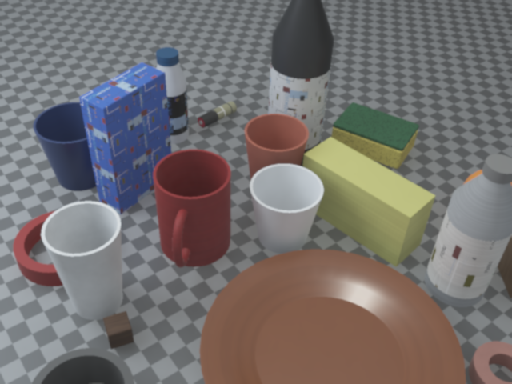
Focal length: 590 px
Between the sponge at [375, 134] and the bottle at [473, 236], what's closest to the camera?
Options: the sponge | the bottle

the bottle

Could you estimate how much farther the surface at [79, 122] is from the camera than the surface at [60, 353]?
Options: 29 cm | 13 cm | 43 cm | 19 cm

19 cm

Identify the one closer to the camera: the surface at [114, 195] or the surface at [460, 248].
Options: the surface at [460, 248] | the surface at [114, 195]

the surface at [460, 248]

Estimate how far the sponge at [375, 134] lies from the bottle at [473, 236] in the physical scene.
Options: 15 cm | 28 cm | 51 cm

28 cm

Distance from the surface at [306, 323] to the surface at [460, 248]?
Options: 9 cm | 18 cm

18 cm

From this vantage point, how far off is the surface at [401, 282]?
Options: 66 cm | 30 cm

66 cm

distance camera the cup at [66, 154]
Options: 73 cm | 105 cm

73 cm

In this photo, does the surface at [306, 323] lie less than 40 cm from the point the shot was taken from?
Options: Yes | No

No

